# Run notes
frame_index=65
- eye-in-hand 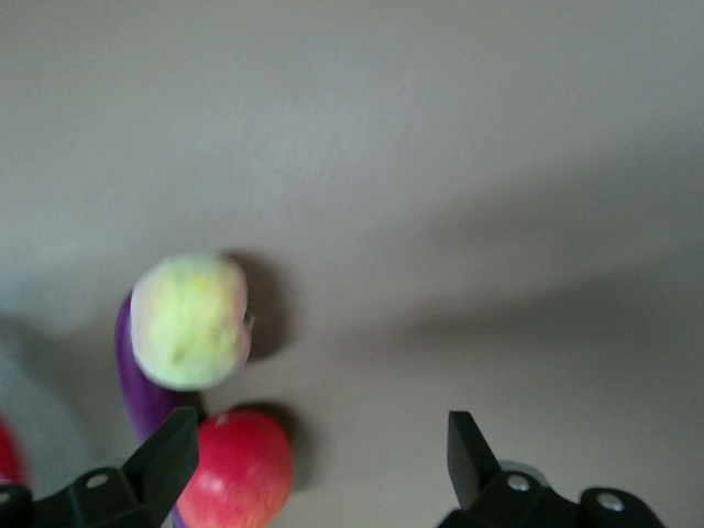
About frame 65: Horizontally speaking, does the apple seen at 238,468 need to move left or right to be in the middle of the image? right
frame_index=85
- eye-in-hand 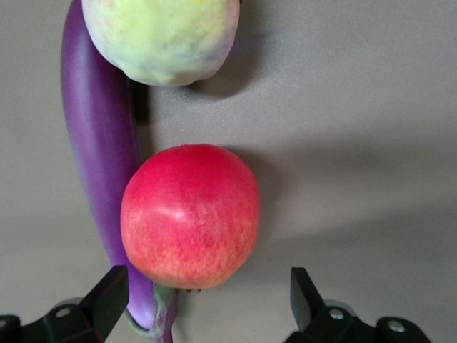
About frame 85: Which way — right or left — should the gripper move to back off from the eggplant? right
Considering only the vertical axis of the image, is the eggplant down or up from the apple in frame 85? up
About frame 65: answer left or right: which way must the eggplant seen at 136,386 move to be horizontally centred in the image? right
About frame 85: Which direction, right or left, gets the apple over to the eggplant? left
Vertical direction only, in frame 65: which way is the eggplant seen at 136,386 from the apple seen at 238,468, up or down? up
